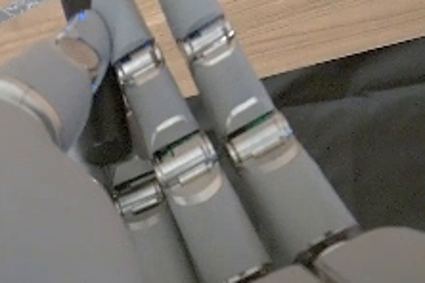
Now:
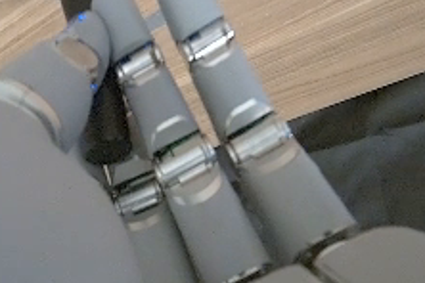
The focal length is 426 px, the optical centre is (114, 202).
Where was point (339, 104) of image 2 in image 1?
[328, 63]
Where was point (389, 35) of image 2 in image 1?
out of view
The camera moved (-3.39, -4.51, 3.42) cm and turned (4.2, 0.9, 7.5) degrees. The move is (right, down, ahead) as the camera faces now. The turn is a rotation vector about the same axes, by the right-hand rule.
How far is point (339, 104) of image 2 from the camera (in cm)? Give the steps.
Same point in image 1: (328, 63)
Lens distortion: small, but non-square pixels can throw off triangulation
Depth by eye ~ 52.0 cm
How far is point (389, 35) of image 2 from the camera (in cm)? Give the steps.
Same point in image 1: out of view, so can't triangulate
Depth by eye ~ 40.8 cm
